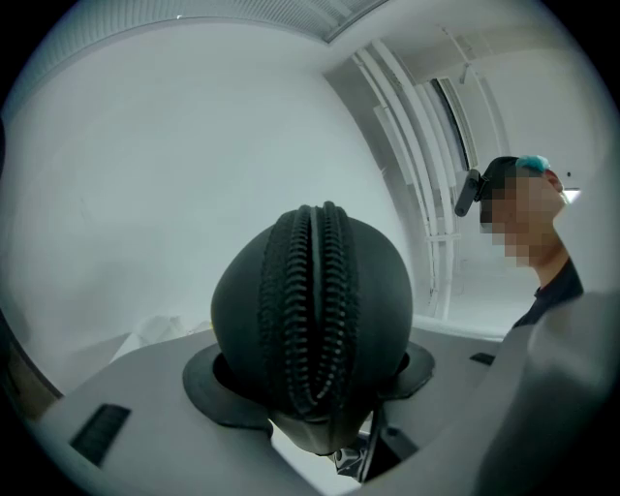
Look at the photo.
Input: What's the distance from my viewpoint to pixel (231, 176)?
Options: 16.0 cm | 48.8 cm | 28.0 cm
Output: 48.8 cm
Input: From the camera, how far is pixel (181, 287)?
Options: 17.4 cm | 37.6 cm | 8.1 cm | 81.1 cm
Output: 37.6 cm
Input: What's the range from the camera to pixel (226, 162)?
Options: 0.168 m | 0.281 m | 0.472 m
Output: 0.472 m
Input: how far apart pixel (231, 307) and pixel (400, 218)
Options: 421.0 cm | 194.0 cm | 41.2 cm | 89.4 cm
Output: 194.0 cm
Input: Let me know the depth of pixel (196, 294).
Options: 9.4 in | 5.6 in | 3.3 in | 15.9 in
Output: 15.9 in
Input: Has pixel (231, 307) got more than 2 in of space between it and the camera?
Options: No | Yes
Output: Yes
